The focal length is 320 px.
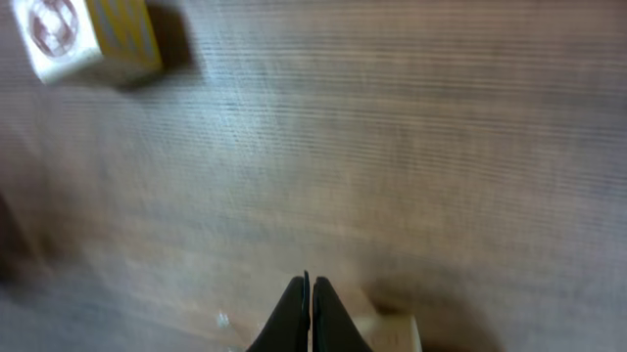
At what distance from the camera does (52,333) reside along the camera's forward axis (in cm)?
17.1

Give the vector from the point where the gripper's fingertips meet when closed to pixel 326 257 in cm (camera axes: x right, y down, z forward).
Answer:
(0.7, -0.2, 3.0)

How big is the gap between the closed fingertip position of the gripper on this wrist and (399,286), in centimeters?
4.1

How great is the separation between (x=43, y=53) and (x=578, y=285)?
0.645ft

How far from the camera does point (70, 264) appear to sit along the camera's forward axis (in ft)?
0.529

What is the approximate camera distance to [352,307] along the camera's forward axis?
12.4 centimetres

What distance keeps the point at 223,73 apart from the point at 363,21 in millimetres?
57

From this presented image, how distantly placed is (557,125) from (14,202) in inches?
9.66

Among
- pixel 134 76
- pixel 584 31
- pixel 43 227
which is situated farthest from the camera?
pixel 43 227

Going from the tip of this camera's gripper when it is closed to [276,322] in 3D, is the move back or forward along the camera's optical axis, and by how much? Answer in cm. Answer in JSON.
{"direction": "back", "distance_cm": 3.0}

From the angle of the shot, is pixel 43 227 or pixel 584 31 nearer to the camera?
pixel 584 31

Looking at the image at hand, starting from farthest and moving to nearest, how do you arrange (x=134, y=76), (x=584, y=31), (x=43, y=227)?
(x=43, y=227) > (x=134, y=76) > (x=584, y=31)

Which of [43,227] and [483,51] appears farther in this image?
[43,227]

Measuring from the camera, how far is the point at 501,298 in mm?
110

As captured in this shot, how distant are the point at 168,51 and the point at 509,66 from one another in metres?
0.127

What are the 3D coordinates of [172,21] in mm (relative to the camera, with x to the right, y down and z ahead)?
(-56, -63, 128)

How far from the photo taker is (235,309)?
5.46 inches

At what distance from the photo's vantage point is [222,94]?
0.417 ft

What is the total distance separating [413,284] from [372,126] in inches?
2.36

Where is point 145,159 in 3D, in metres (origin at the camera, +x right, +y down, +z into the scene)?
(-0.073, -0.007, 0.141)

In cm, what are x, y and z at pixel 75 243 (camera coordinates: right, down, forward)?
(-11.8, 3.5, 15.9)

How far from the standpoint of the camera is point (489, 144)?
0.342 feet

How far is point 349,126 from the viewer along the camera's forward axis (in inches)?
4.55

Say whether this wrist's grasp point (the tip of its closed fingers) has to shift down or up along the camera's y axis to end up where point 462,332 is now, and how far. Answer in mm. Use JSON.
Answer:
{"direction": "down", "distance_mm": 23}

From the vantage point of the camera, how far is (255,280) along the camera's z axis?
0.134 metres

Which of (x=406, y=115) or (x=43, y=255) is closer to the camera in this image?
(x=406, y=115)

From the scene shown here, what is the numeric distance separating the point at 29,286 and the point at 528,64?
9.90 inches
